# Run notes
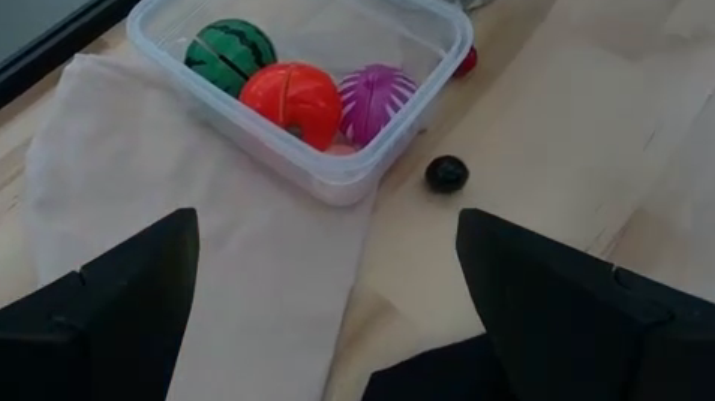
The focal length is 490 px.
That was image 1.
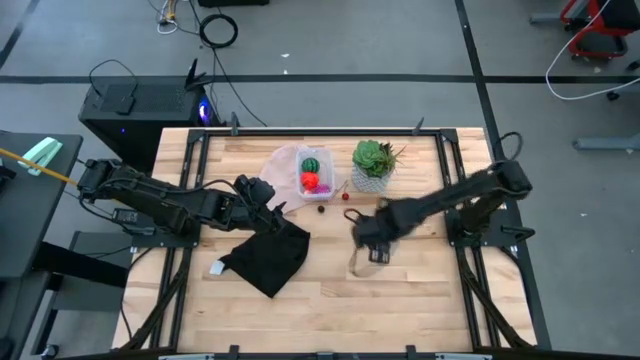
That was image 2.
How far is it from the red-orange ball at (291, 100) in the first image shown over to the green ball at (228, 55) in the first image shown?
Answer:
Roughly 5.9 cm
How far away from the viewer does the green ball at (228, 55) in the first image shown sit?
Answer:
Roughly 29.8 cm
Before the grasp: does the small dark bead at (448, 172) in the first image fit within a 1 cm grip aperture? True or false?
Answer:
False
